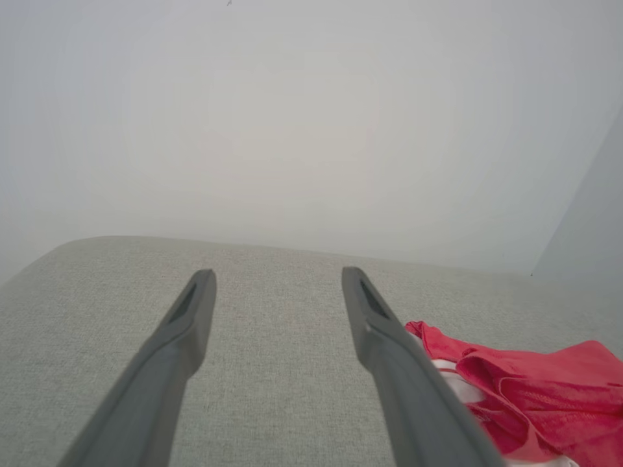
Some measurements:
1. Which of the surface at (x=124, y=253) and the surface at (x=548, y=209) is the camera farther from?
surface at (x=548, y=209)
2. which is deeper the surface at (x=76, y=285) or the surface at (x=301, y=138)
surface at (x=301, y=138)
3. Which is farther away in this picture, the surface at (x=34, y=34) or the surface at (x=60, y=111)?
surface at (x=60, y=111)
